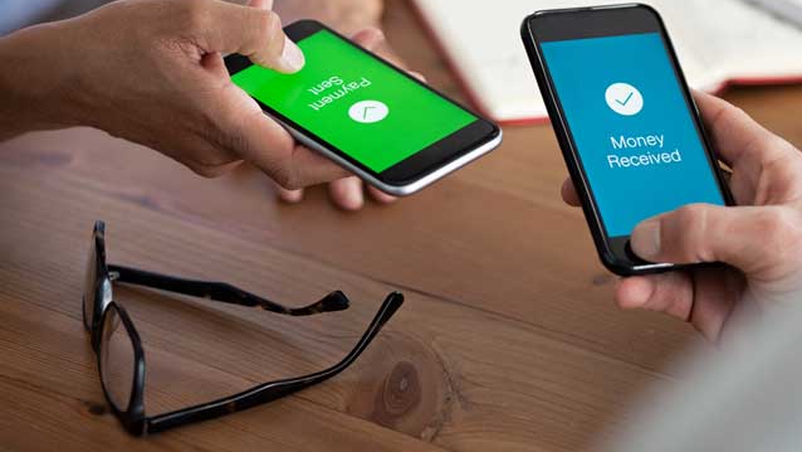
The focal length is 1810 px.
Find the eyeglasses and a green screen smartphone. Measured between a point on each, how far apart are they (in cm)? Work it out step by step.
Eyeglasses: pixel (131, 353), depth: about 79.5 cm
Green screen smartphone: pixel (366, 111), depth: about 84.2 cm
Difference in the image plane: about 14.6 cm
Depth difference = 84.2 - 79.5 = 4.7 cm
Total distance = sqrt(difference in the image plane^2 + depth difference^2) = sqrt(14.6^2 + 4.7^2) = 15.3 cm
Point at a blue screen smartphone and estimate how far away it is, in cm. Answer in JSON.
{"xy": [621, 122], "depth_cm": 81.7}
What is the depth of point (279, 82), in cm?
85.4
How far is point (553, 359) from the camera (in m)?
0.813
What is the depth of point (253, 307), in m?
0.822
